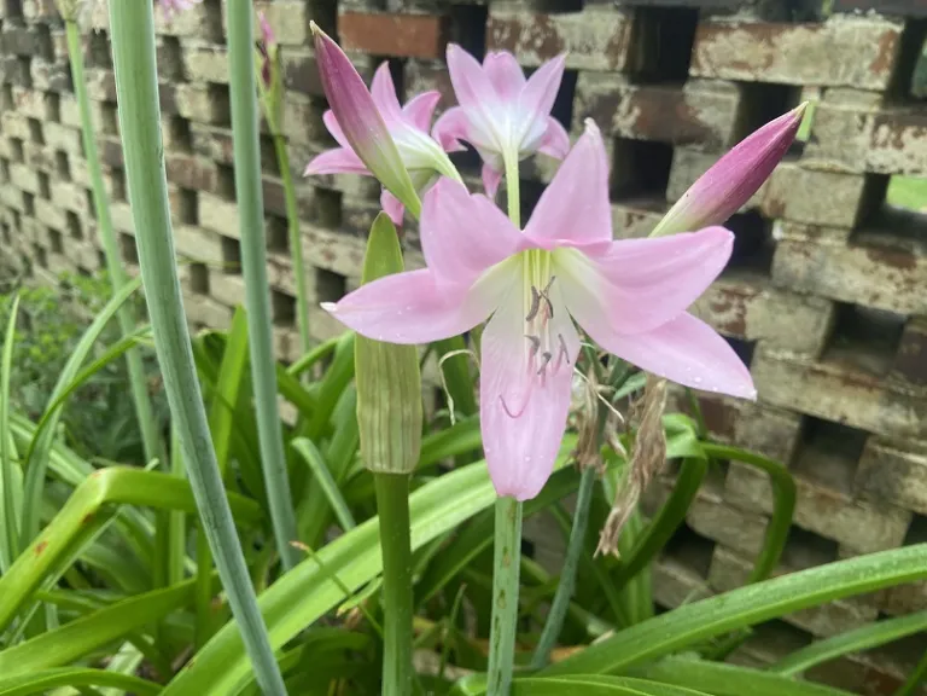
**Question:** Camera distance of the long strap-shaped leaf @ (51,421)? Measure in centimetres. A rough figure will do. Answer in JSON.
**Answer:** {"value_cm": 79}

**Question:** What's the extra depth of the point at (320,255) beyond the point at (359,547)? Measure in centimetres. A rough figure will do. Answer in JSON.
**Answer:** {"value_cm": 47}

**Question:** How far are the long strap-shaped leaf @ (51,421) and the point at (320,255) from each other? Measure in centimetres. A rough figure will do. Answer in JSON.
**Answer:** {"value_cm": 40}

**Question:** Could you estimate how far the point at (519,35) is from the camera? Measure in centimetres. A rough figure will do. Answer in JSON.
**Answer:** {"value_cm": 89}

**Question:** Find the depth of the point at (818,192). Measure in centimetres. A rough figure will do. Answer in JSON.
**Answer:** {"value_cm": 78}

